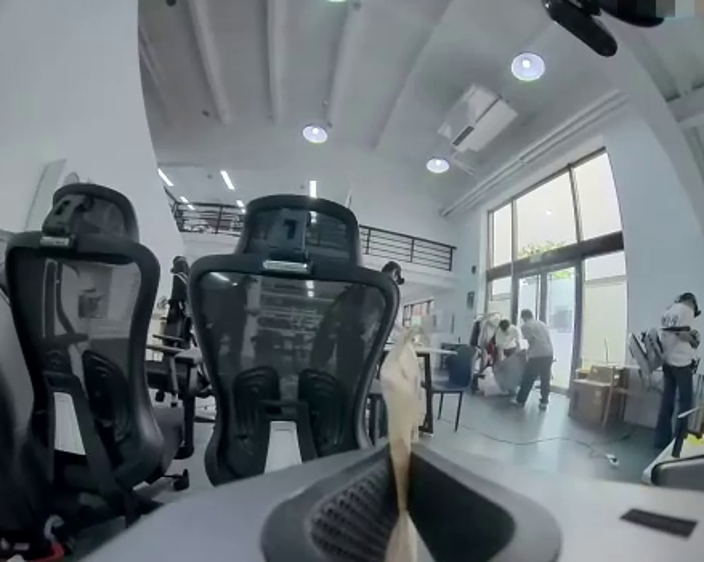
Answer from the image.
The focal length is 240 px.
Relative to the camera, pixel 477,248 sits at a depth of 18.2 feet.
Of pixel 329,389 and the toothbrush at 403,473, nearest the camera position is the toothbrush at 403,473.
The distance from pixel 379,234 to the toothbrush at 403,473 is 21.1 feet.
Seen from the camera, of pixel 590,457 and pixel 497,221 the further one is pixel 497,221.
